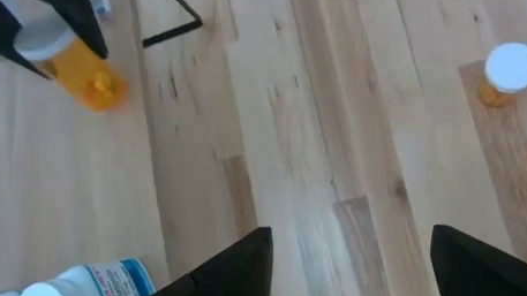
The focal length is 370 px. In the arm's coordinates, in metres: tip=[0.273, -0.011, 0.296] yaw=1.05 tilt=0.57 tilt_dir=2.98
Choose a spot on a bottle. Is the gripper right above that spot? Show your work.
Bottle: pixel (97, 289)
Where the gripper would land: (390, 246)
Gap right in the image ≈ -0.178 m
Gap up in the image ≈ -0.029 m
Image right, in the arm's axes = (cos(yaw), sin(yaw)) = (cos(1.05), sin(1.05)) = (0.498, 0.867)
Image up, in the arm's axes = (-sin(yaw), cos(yaw)) = (-0.867, 0.498)
Move = gap right × image right + gap up × image up = -0.178 × (0.498, 0.867) + (-0.029) × (-0.867, 0.498) = (-0.064, -0.169) m
New position = tip + move = (0.273, -0.011) + (-0.064, -0.169) = (0.209, -0.180) m
Length of the move = √((-0.064)² + (-0.169)²) = 0.181 m
Lined up (within 0.02 m)? 0.181 ≥ 0.02, so no
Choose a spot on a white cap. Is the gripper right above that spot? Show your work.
White cap: pixel (512, 63)
Where the gripper would land: (390, 246)
Gap right in the image ≈ 0.119 m
Gap up in the image ≈ 0.164 m
Image right, in the arm's axes = (cos(yaw), sin(yaw)) = (cos(1.05), sin(1.05)) = (0.498, 0.867)
Image up, in the arm's axes = (-sin(yaw), cos(yaw)) = (-0.867, 0.498)
Move = gap right × image right + gap up × image up = 0.119 × (0.498, 0.867) + 0.164 × (-0.867, 0.498) = (-0.083, 0.185) m
New position = tip + move = (0.273, -0.011) + (-0.083, 0.185) = (0.190, 0.174) m
Length of the move = √((-0.083)² + 0.185²) = 0.203 m
Lined up (within 0.02 m)? 0.203 ≥ 0.02, so no
